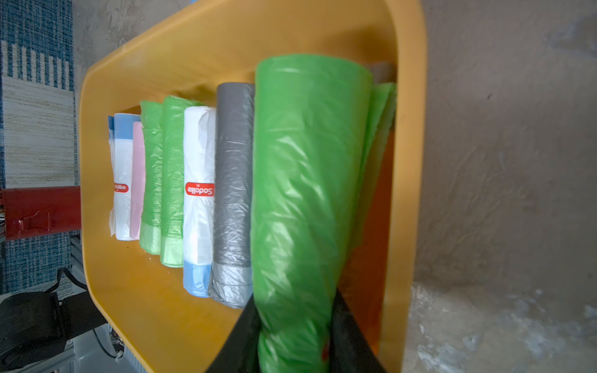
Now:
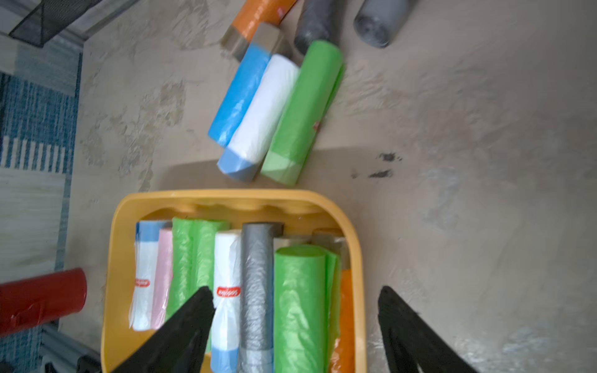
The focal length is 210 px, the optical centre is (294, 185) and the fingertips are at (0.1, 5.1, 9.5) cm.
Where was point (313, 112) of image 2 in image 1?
out of view
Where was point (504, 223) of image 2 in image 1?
out of view
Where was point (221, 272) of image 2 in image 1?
[190, 161]
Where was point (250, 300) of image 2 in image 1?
[224, 197]
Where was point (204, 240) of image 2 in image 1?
[173, 123]
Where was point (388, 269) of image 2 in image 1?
[458, 154]
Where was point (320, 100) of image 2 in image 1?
out of view
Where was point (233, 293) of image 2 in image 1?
[206, 192]
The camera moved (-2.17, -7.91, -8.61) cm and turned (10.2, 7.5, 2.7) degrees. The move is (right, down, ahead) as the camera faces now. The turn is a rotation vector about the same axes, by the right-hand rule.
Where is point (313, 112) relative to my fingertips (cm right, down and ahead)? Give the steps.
Same point in image 1: out of view, so can't triangulate
Estimated depth ≈ 23.5 cm
Right of the camera ≈ 2.2 cm
Down from the camera ≈ -7.6 cm
Offset = (right, down, depth) - fingertips = (2.2, -7.6, 23.5) - (0.1, 5.1, 9.5) = (2.1, -12.7, 14.0) cm
If I closed now, would that point be between the fingertips? no
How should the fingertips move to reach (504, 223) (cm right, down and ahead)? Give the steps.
Same point in image 1: out of view, so can't triangulate
Estimated depth ≈ 18.0 cm
Right of the camera ≈ 18.2 cm
Down from the camera ≈ 3.1 cm
Offset = (right, down, depth) - fingertips = (18.2, 3.1, 18.0) - (0.1, 5.1, 9.5) = (18.1, -2.0, 8.5) cm
If I closed now, would that point be between the fingertips? no
